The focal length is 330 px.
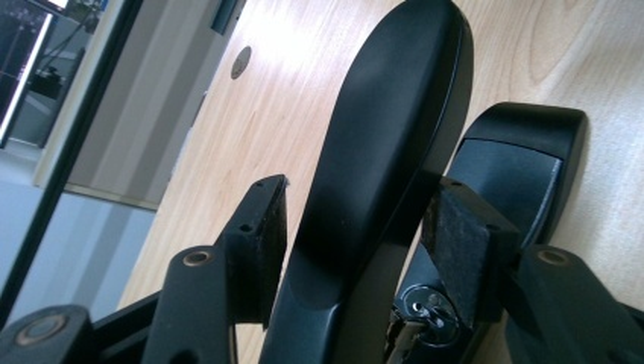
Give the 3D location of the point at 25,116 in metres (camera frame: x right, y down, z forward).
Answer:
(-1.490, -0.330, 1.637)

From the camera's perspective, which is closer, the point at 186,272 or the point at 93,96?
the point at 186,272

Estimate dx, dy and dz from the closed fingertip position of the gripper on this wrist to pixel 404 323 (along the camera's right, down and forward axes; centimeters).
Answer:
(2.2, 5.3, 1.5)

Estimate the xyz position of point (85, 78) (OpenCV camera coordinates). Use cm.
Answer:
(-79.2, -34.7, 109.2)

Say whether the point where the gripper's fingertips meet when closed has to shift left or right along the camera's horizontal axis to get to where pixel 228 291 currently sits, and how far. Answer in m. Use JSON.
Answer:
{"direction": "left", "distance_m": 0.027}

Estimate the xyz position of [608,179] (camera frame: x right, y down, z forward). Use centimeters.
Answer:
(11.3, -0.1, 13.0)

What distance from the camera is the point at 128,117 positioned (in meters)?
1.293

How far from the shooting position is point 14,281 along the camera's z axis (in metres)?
0.908

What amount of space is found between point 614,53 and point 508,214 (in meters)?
0.084

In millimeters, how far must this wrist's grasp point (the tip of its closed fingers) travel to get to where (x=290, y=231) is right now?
162

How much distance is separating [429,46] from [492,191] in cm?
8.8

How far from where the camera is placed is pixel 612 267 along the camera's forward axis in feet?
0.400

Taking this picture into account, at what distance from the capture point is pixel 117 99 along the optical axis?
1.256 meters

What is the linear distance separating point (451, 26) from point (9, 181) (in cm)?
147.9

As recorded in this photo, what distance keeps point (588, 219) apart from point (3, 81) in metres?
1.904

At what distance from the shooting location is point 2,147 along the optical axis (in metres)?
1.359

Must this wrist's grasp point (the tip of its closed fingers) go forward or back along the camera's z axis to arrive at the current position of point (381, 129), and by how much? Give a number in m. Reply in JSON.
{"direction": "back", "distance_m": 0.024}

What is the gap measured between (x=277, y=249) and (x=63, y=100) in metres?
1.637

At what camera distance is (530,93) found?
161mm

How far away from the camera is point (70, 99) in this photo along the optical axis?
3.867 feet

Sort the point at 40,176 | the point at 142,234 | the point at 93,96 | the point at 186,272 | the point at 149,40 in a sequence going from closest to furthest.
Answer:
1. the point at 186,272
2. the point at 93,96
3. the point at 40,176
4. the point at 149,40
5. the point at 142,234

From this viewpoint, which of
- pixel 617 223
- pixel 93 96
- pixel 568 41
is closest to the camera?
pixel 617 223

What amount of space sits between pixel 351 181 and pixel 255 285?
1.47 inches

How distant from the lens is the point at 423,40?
85 mm

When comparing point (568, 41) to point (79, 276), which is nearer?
point (568, 41)

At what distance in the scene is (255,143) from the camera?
0.350 m

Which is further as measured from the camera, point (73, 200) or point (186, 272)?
point (73, 200)
